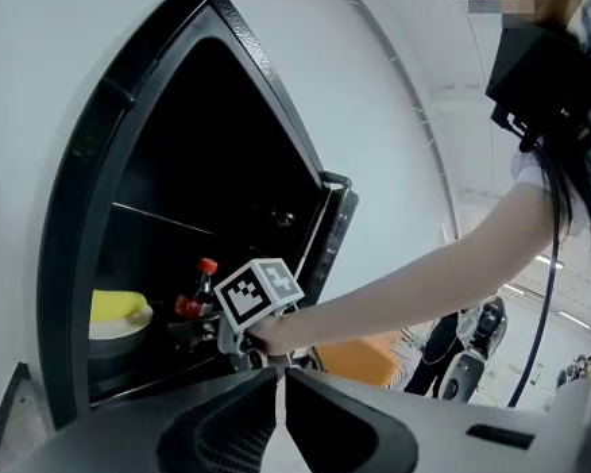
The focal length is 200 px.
Operator: whats closer to the camera the bottle near x=199, y=292 or the surface at x=363, y=106
Robot: bottle near x=199, y=292
Operator: How far from the surface at x=321, y=214 is the surface at x=454, y=193? Report lengths in metres. Roughly is fine. Just the number.
Robot: 3.4
Operator: Can you tell if the surface at x=428, y=145 is more than 1 m away from the camera? Yes or no?
Robot: Yes.
Operator: What's the depth of the surface at x=418, y=202 in this frame? Report lengths in metres. Roughly is fine. Just the number.
Robot: 2.3
Operator: Okay, how far behind the surface at x=321, y=214 does the surface at x=454, y=193 sit? Report lengths in metres. Roughly is fine. Just the number.
Robot: 2.4
Operator: Distance of the surface at x=398, y=104 from the lens? Report lengths in metres. Roughly is fine. Just the number.
Robot: 1.6
Operator: Give me the depth of the surface at x=436, y=210. Report lengths in metres. Roughly is fine. Just the number.
Robot: 2.8
